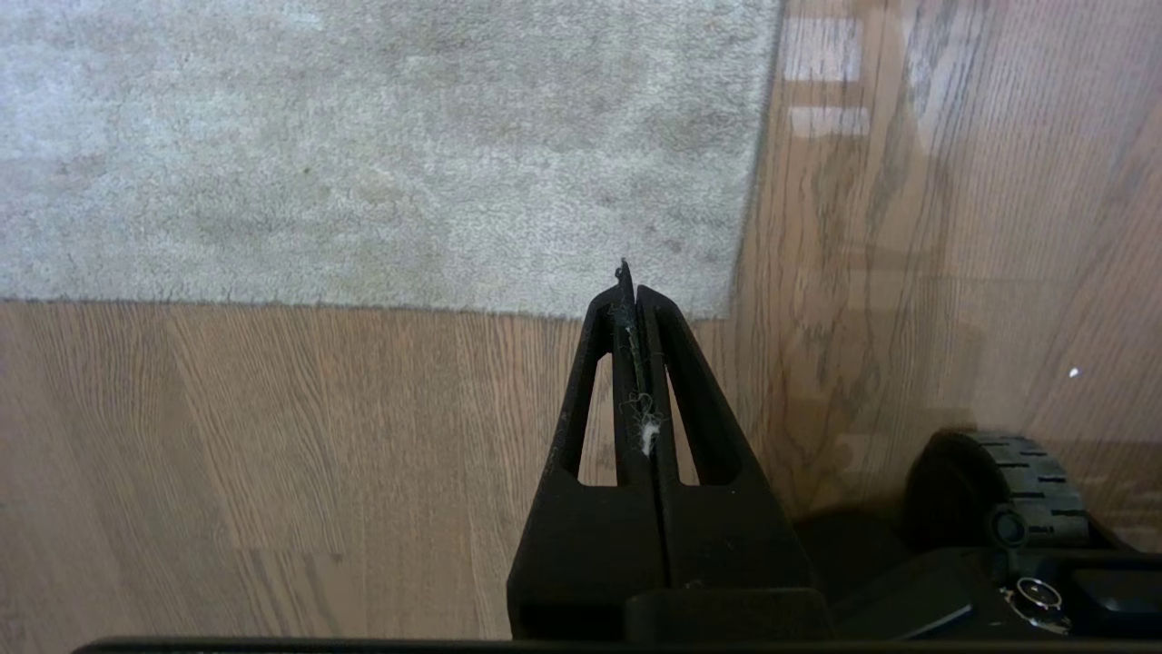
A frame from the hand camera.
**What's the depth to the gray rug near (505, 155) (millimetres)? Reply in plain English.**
Its depth is about 436 mm.

